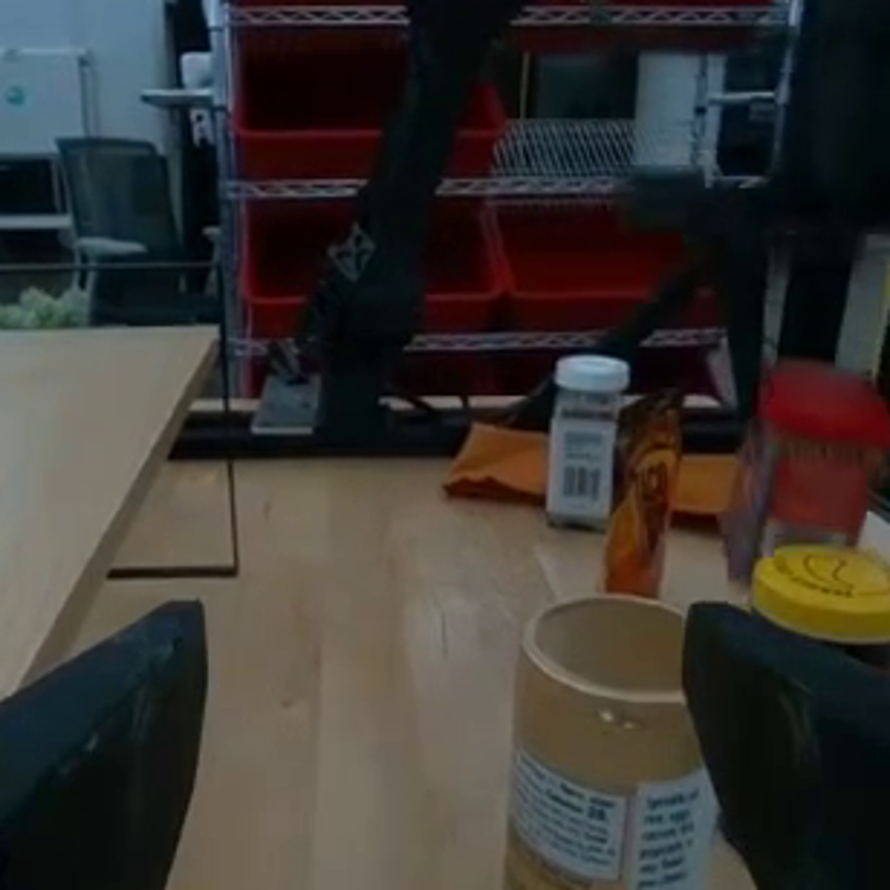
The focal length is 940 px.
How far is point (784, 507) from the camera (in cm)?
37.6
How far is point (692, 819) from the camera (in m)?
0.25
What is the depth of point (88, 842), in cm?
7.1
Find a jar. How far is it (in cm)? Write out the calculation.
Location: (593, 377)
Opposite edges: (577, 523), (594, 357)
Size in pixels = sqrt((594 - 577)^2 + (523 - 357)^2) = 167 px
Physical size: about 10.9 cm
Depth = focal length * physical size / size in pixels = 940 * 10.9 / 167 = 61.4 cm
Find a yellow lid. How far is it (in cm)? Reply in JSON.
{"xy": [830, 590], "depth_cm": 29.5}
